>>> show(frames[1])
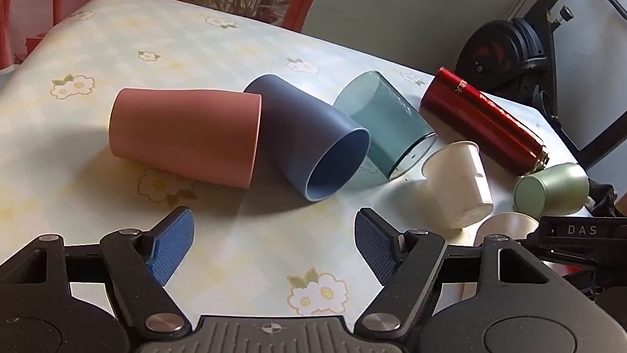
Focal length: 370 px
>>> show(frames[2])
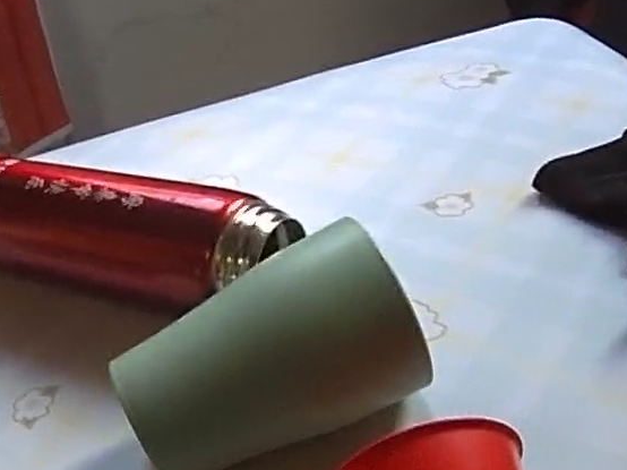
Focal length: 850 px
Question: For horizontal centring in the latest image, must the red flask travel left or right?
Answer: Right

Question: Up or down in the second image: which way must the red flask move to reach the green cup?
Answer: Down

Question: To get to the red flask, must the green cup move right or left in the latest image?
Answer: Left

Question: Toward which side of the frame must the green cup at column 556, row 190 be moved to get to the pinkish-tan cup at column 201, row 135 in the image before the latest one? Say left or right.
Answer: Left

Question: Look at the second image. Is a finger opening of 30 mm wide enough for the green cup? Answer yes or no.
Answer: No

